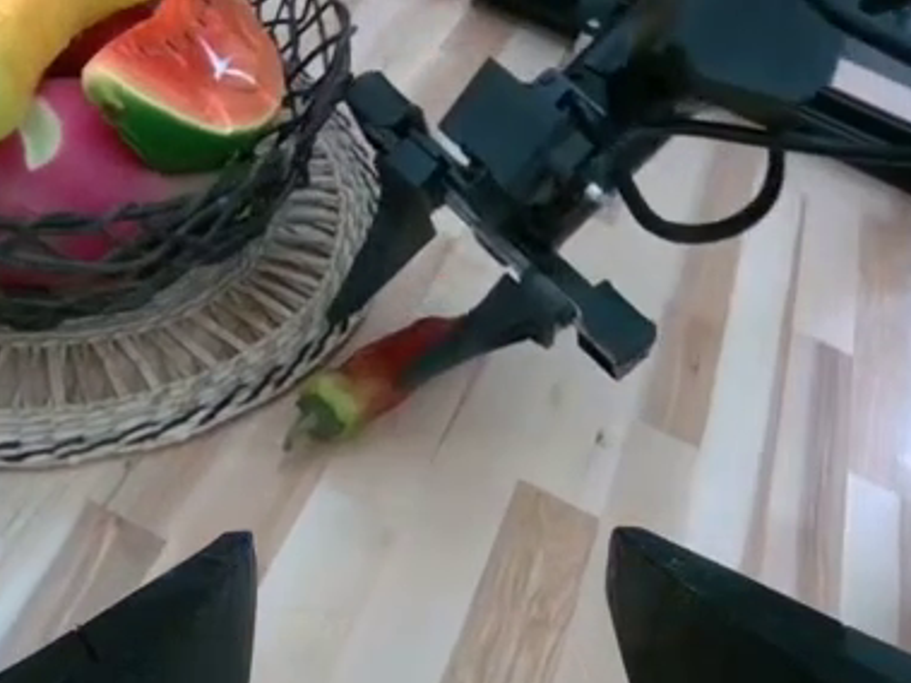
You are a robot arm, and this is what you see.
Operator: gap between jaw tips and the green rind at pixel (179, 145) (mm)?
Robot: 263 millimeters
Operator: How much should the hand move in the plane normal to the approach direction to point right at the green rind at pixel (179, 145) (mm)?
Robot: 85 millimeters left; 57 millimeters up
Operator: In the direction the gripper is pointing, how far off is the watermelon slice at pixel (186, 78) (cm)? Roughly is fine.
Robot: 25 centimeters
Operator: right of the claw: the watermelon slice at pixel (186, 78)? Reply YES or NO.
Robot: NO
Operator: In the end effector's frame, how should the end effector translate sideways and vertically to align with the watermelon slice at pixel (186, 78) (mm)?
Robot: 83 millimeters left; 83 millimeters up
